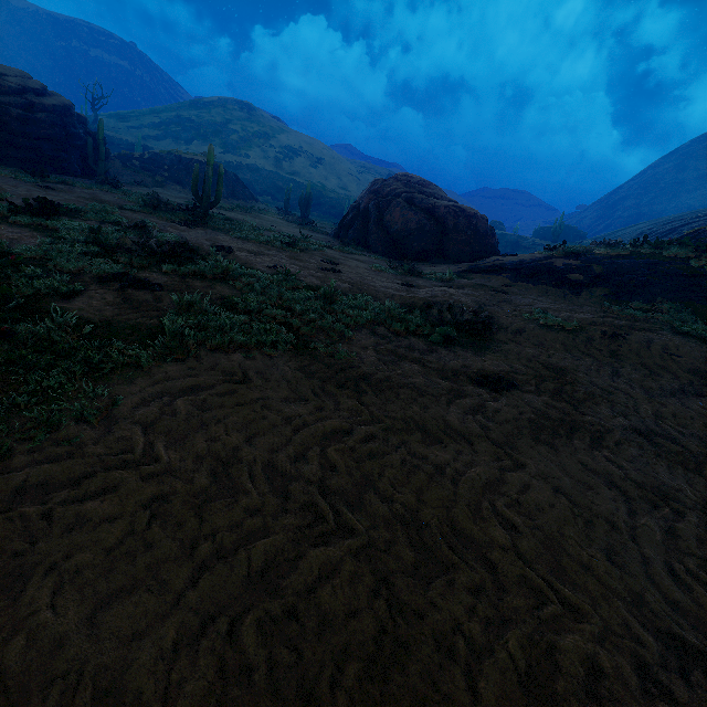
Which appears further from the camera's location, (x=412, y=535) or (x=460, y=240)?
(x=460, y=240)

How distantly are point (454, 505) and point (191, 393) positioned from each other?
8.07 feet

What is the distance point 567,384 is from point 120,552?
601 cm

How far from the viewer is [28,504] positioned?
6.33 feet

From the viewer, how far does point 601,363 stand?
22.2 feet

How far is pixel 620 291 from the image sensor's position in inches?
445

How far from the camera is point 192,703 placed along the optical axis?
1329mm

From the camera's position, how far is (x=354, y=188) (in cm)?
7069

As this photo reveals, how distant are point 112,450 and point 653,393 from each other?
755cm

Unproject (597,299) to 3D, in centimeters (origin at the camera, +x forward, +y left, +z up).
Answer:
(1109, -764, 168)

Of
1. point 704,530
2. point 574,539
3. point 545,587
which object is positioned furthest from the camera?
point 704,530

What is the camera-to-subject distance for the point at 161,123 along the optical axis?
6519 cm

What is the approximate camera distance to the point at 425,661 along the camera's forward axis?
1651 millimetres

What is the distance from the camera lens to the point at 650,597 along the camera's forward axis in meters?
2.26

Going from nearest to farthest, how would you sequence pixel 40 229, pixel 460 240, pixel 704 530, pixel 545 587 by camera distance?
pixel 545 587
pixel 704 530
pixel 40 229
pixel 460 240

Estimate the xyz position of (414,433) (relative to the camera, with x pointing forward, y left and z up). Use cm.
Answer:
(345, -60, -78)

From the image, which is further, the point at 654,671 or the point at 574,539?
the point at 574,539

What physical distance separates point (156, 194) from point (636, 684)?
2140cm

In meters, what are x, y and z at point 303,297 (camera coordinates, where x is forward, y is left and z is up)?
(6.97, 0.99, 1.10)

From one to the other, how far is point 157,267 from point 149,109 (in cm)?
8930

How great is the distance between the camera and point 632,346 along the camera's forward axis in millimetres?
7402

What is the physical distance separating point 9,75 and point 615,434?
3300 centimetres

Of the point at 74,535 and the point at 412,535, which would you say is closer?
the point at 74,535
